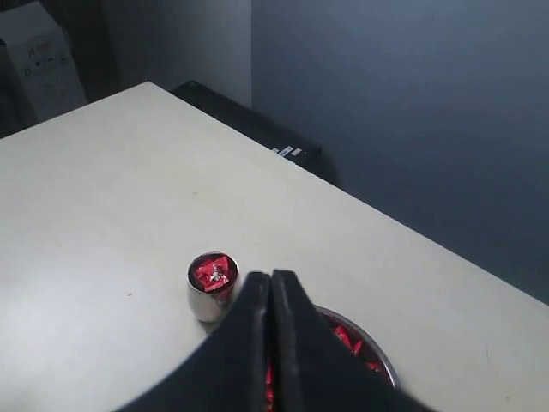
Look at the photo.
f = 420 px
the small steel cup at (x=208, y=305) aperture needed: 60 millimetres
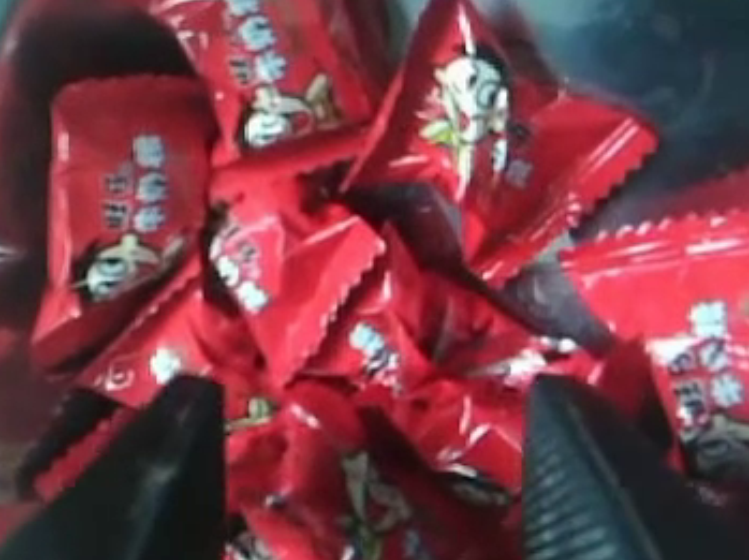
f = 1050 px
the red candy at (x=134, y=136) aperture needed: 20 millimetres
